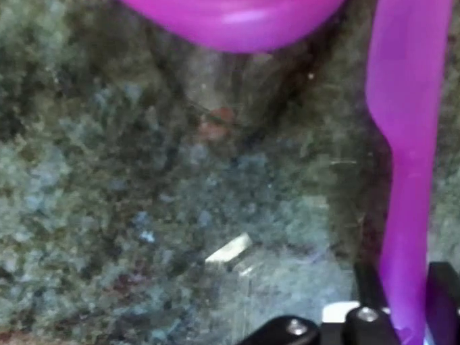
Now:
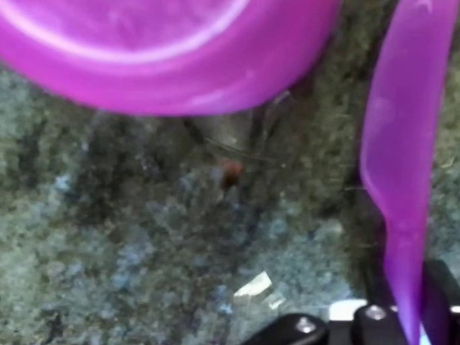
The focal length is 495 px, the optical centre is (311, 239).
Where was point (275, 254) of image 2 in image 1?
[197, 181]
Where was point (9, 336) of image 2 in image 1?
out of view
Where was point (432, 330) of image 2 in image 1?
moved
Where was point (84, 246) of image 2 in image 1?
out of view
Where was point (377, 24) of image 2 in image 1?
out of view
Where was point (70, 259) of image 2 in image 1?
out of view
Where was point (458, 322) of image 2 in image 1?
on the gripper
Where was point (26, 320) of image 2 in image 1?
out of view
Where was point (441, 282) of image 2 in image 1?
on the gripper
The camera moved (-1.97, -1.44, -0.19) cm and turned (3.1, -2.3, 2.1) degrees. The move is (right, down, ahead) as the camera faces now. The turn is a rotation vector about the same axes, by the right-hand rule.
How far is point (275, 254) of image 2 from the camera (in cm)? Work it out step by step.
In image 1: (197, 181)
Lens distortion: small
Without the rotation = (197, 181) rotated by (-3.1, 2.3, -2.1) degrees = (217, 212)
Shift in x = 217 - 275 = -58 px
Pixels from centre = 217 - 311 = -94 px
Depth = (focal length * move right - pixels from centre * move ahead) / shift = (495 * (-1.97) - (-94) * (-0.19)) / (-58) = (-975.15 - 17.86) / (-58) = -993.01 / (-58) = 17.1 cm
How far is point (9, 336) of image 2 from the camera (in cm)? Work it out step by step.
In image 1: out of view, so can't triangulate
Depth by eye: about 17.6 cm
